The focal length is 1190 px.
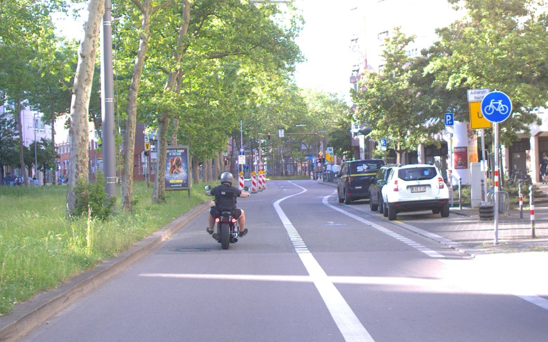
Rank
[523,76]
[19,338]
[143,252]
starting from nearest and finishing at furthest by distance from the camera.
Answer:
[19,338] < [143,252] < [523,76]

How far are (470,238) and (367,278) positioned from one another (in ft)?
32.5

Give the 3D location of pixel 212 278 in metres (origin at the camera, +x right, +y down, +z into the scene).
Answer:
(-0.91, 1.60, 17.79)

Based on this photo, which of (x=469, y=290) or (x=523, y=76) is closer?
(x=469, y=290)

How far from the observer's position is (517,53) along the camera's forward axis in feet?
119

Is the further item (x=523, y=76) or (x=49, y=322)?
(x=523, y=76)

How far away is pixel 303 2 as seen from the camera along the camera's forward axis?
159ft

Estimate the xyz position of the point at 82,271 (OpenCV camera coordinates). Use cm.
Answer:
(-263, 137, 1636)

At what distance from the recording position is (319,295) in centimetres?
1523

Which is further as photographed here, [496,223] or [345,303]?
[496,223]

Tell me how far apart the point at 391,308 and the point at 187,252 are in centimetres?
1100

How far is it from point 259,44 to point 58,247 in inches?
1603

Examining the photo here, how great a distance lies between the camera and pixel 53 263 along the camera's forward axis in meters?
15.2

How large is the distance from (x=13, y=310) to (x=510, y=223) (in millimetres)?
21735

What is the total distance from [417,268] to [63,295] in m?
7.53

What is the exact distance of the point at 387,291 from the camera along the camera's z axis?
617 inches

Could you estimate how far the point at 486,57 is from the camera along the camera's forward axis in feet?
119

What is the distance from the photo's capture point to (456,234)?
28551 millimetres

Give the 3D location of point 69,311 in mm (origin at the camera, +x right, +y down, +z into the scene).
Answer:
(-2308, 1583, 13443)

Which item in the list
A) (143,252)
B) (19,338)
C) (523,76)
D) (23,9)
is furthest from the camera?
(23,9)

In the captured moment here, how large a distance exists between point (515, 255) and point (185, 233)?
38.5 feet

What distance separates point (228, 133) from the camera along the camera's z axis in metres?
69.3

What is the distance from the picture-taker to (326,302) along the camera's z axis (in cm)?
1431
